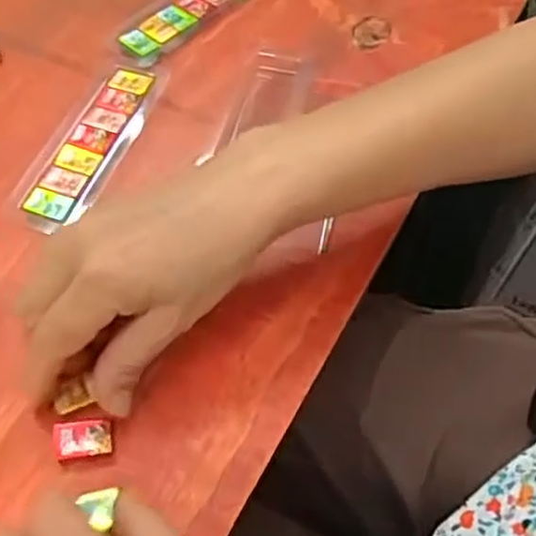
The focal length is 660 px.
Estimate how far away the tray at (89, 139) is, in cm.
39.6
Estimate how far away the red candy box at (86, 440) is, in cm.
30.1
